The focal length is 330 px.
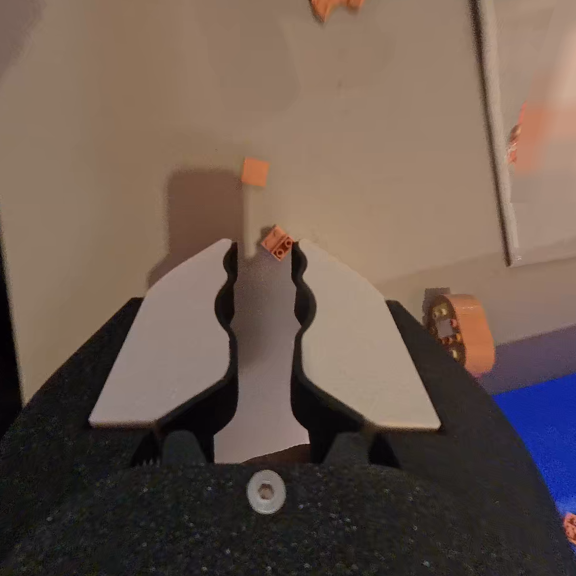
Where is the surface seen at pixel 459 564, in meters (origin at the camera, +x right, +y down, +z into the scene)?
(0.022, 0.036, 0.047)

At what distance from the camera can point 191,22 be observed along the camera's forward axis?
0.627ft

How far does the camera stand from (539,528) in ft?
0.181

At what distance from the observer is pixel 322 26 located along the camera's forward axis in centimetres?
20.0

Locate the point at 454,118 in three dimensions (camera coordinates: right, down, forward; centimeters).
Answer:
(10.8, -11.2, 21.4)

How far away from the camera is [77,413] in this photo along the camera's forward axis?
63mm

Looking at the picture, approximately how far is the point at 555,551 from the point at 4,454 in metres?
0.089

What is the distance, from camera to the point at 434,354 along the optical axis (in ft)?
0.270

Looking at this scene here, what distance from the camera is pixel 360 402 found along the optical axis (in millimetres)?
70

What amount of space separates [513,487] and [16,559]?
0.075 meters

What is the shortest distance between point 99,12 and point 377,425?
0.268 m

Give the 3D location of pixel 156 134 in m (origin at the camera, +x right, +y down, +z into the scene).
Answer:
(-0.084, -0.098, 0.196)

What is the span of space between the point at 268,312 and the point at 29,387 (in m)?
0.159

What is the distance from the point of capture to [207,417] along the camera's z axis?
0.234 feet

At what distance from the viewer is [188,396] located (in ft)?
0.222

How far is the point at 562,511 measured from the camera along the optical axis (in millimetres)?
127
